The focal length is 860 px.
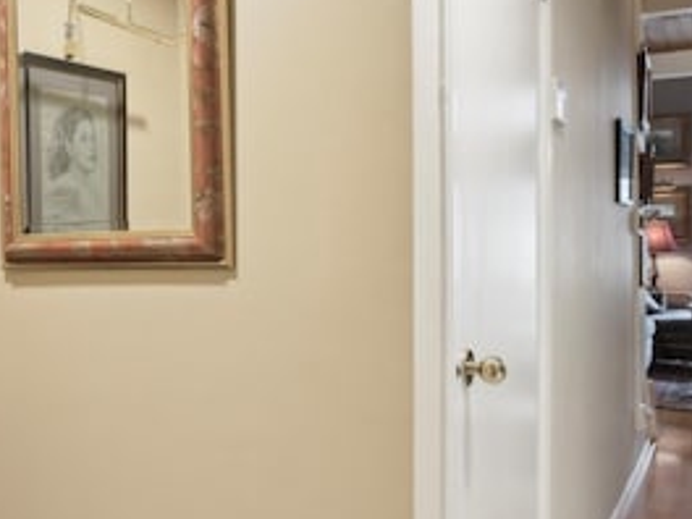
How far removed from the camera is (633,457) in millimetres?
4552

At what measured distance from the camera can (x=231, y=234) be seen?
5.42 feet

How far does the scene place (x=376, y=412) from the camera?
5.10ft

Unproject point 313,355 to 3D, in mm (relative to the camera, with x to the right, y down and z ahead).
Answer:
(-67, 175, 1598)

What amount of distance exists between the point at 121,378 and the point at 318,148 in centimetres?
64

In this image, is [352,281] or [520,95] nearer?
[352,281]

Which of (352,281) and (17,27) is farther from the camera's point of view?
(17,27)

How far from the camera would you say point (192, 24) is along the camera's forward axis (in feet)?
5.38

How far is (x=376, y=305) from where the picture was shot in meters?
1.55

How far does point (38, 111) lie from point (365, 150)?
783mm

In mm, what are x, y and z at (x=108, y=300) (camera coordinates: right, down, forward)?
(-505, 86, 1775)

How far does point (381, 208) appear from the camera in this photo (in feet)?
5.06

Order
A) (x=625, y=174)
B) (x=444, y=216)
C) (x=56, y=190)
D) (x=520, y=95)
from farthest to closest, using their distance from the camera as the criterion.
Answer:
1. (x=625, y=174)
2. (x=520, y=95)
3. (x=56, y=190)
4. (x=444, y=216)

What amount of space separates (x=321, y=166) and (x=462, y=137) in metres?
0.27

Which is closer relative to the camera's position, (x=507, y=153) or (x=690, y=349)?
(x=507, y=153)

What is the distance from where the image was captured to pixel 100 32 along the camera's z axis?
177cm

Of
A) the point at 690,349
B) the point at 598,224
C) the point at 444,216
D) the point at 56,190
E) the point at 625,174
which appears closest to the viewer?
the point at 444,216

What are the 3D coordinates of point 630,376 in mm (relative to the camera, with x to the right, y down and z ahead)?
(1296, 546, 4369)

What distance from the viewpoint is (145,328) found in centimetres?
174

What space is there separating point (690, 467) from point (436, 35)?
4114 millimetres

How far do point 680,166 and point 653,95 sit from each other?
844 millimetres

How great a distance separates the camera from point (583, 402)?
305cm

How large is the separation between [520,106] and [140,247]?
101 cm
